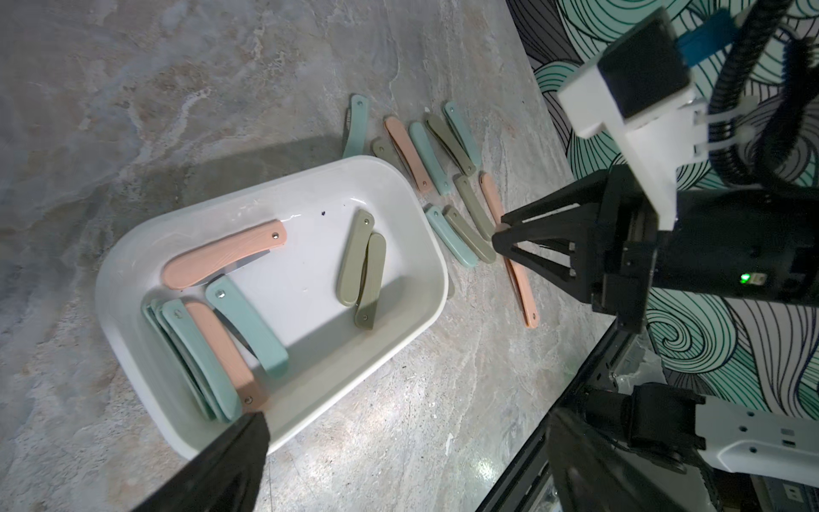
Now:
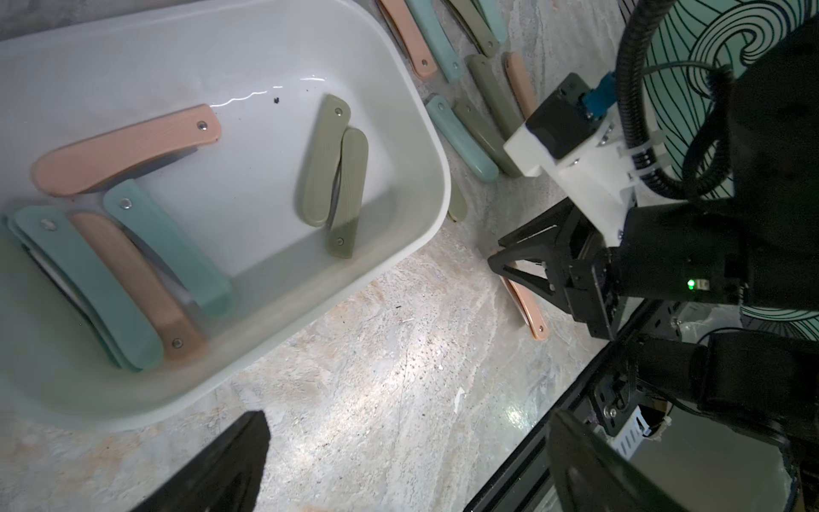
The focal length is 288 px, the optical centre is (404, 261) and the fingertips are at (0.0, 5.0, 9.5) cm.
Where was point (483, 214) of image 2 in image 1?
[466, 292]
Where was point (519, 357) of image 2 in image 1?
[494, 407]
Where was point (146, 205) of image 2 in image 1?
[233, 294]
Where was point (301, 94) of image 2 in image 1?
[340, 208]
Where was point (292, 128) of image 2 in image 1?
[333, 234]
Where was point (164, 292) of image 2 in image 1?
[241, 359]
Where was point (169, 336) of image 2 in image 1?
[244, 395]
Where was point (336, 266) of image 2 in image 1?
[361, 336]
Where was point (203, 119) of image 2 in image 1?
[276, 230]
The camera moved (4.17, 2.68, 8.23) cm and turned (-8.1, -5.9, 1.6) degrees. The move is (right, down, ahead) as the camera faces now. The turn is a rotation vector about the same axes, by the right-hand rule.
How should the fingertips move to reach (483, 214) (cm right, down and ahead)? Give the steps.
In image 1: (466, 292)
Lens distortion: small, but non-square pixels can throw off triangulation
Depth ≈ 29.5 cm
Right of the camera ≈ 8.2 cm
Down from the camera ≈ -4.5 cm
Offset = (right, down, depth) - fingertips = (8.2, -4.5, 29.5) - (0.0, 5.0, 9.5) = (8.2, -9.5, 20.0) cm
Between the fingers? no
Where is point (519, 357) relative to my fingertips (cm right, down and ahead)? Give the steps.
In image 1: (494, 407)
Lens distortion: small
With the camera's turn undone = (494, 407) rotated by (8.1, 5.9, -1.6) degrees = (525, 360)
Disparity in x = 525 - 519 = 6 px, too small to triangulate
Depth ≈ 30.3 cm
Right of the camera ≈ 12.2 cm
Down from the camera ≈ 9.5 cm
Offset = (right, down, depth) - fingertips = (12.2, 9.5, 30.3) - (0.0, 5.0, 9.5) = (12.2, 4.5, 20.8) cm
Between the fingers? no
